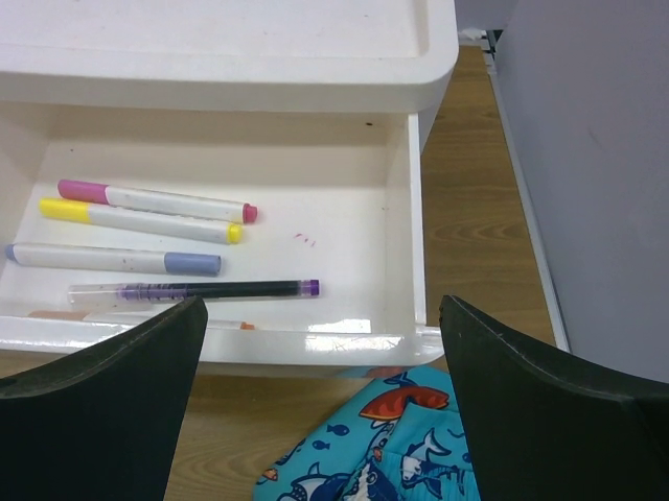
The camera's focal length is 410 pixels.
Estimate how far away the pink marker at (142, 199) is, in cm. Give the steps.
True size ≈ 12.3 cm
Edges: (57, 188), (256, 215)
Apparent size = √((256 - 57)² + (215 - 188)²) = 201 px
Depth = focal length · true size / apparent size = 410 · 12.3 / 201 = 25.1 cm
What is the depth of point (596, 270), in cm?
42.7
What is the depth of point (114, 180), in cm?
26.3
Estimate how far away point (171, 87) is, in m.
0.193
